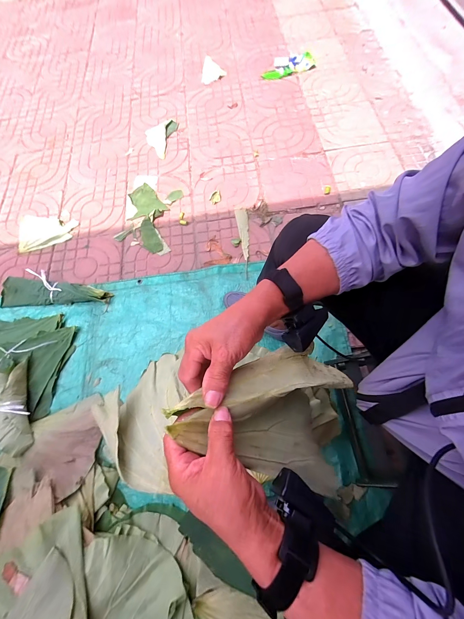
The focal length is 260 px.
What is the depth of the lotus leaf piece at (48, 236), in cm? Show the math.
Opposite edges: (19, 224), (77, 226)
Physical size ≈ 25.6 cm
Size in pixels = √((77 - 19)² + (226 - 224)²) = 58 px
Distance from the camera = focal length · physical size / size in pixels = 260 · 25.6 / 58 = 114.8 cm
